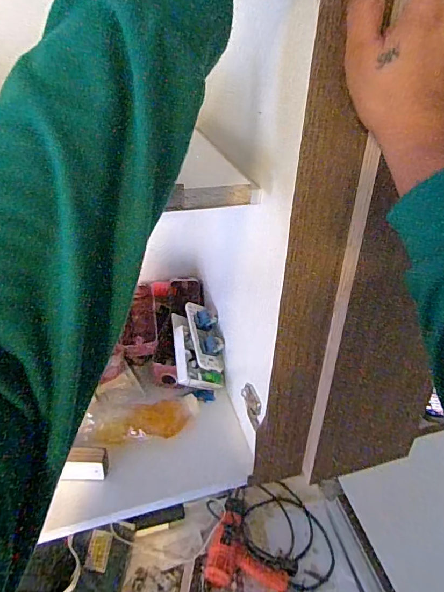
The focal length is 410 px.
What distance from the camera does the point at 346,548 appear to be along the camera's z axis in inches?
42.97

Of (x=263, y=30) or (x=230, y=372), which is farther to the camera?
(x=230, y=372)

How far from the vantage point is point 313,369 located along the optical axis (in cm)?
48.1

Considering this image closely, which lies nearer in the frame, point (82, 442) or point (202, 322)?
point (82, 442)

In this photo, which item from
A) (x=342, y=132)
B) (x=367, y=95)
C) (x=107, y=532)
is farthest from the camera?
(x=107, y=532)

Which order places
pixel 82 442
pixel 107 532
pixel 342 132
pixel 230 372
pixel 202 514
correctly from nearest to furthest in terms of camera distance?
1. pixel 342 132
2. pixel 82 442
3. pixel 230 372
4. pixel 107 532
5. pixel 202 514

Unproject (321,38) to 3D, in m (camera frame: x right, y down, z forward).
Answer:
(0.073, -0.188, 0.276)

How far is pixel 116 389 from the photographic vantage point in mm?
665

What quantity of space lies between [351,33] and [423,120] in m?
0.08

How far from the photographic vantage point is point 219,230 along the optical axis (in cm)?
59.6

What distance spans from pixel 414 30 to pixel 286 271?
21.8 centimetres

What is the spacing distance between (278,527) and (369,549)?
22.1 cm

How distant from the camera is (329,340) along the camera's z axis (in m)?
0.46

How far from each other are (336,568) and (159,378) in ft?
2.50

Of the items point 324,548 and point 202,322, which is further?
point 324,548

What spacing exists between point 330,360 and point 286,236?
16.4cm

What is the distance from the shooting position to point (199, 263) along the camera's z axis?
754 mm

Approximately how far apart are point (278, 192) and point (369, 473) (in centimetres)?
96.2

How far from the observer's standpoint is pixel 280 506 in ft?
3.82

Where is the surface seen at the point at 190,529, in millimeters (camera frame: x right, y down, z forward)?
(-79, 586, 1115)

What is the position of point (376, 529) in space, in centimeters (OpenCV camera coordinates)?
(38.1, 56.7, 107.2)

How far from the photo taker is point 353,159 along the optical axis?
1.112ft

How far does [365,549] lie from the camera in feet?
3.53
